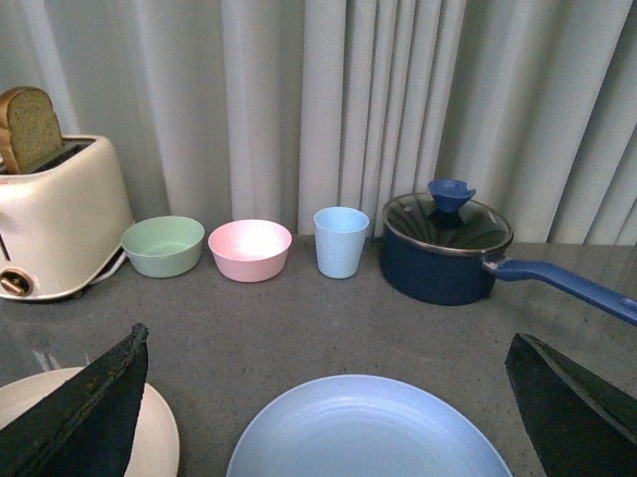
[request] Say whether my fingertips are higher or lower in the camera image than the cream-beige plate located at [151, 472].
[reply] higher
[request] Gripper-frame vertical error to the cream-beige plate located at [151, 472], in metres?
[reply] 0.253 metres down
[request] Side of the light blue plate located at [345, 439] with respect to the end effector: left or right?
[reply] right
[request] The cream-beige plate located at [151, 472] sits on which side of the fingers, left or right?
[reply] left
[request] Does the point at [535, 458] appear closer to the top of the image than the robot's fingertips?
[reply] no
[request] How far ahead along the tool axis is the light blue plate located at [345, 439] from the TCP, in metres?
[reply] 0.169 metres
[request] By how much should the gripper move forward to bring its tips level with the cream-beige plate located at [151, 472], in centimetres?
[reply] 12.9 centimetres
